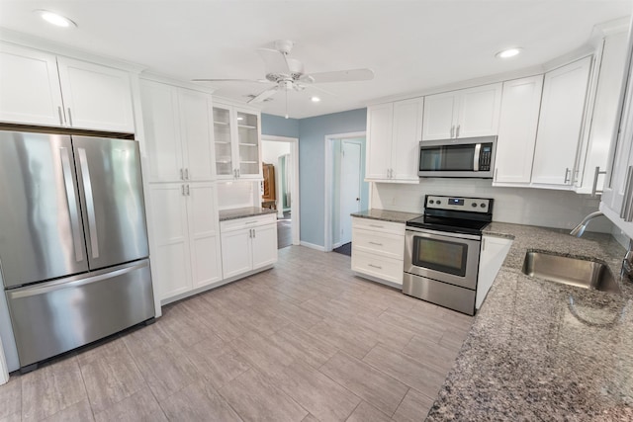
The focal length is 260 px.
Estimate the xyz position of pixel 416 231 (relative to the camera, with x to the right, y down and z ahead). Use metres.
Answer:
(1.18, 0.24, 3.01)

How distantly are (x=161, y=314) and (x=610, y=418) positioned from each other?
3.28m

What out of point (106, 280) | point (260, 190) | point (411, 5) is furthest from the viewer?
point (260, 190)

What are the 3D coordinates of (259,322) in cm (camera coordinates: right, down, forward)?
(-59, 116, 267)

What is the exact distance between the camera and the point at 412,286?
3133 mm

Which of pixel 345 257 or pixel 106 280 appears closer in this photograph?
pixel 106 280

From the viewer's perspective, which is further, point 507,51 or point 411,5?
point 507,51

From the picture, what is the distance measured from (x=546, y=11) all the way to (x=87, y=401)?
392 cm

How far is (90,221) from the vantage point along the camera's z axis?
2131 millimetres

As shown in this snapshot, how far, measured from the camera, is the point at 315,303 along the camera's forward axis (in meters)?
3.04

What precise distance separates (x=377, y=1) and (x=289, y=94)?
1.98 m

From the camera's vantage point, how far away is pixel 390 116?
3418 mm

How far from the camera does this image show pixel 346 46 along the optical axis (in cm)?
202

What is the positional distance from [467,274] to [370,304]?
3.59 ft

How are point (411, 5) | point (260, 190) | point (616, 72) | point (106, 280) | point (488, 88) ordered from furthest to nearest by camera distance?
point (260, 190)
point (488, 88)
point (106, 280)
point (616, 72)
point (411, 5)

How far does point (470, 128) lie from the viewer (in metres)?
2.85

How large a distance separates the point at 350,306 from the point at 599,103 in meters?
2.77

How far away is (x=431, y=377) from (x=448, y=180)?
2277mm

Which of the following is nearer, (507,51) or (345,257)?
(507,51)

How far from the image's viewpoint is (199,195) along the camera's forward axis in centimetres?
309

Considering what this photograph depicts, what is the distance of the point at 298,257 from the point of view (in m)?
4.65

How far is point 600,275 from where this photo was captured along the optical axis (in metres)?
1.66

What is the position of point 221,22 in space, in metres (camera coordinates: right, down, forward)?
(-0.63, -1.25, 1.70)
